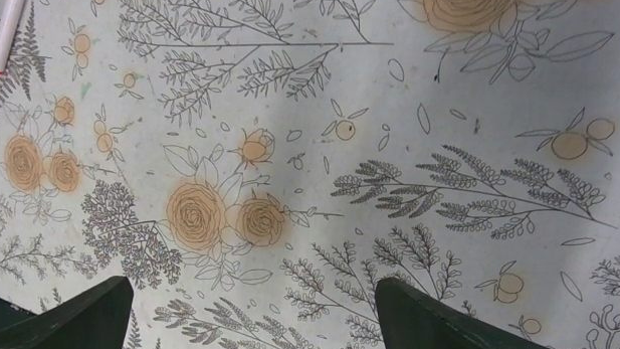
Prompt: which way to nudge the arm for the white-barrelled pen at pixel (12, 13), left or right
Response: left

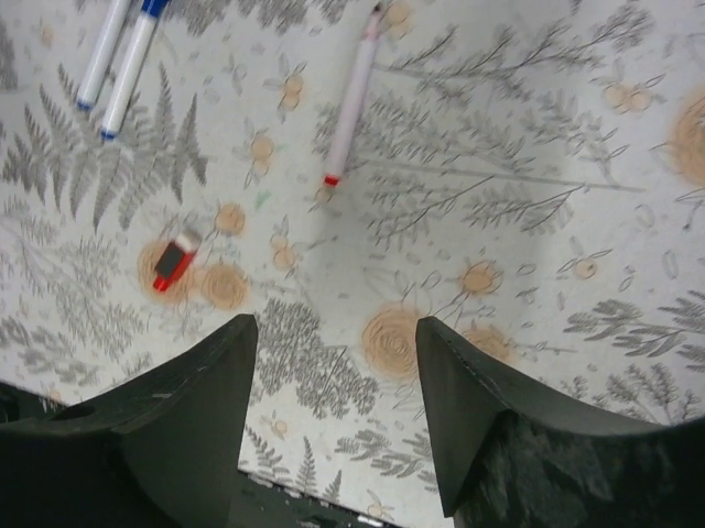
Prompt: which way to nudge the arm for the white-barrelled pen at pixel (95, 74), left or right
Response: left

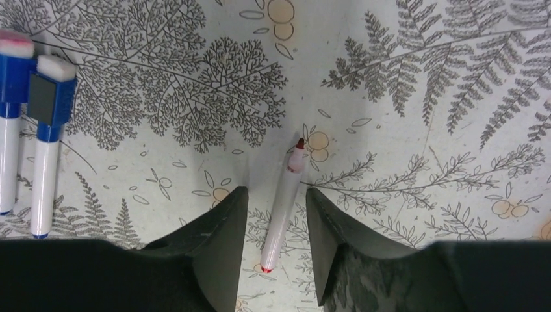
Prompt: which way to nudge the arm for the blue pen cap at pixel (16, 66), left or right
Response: left

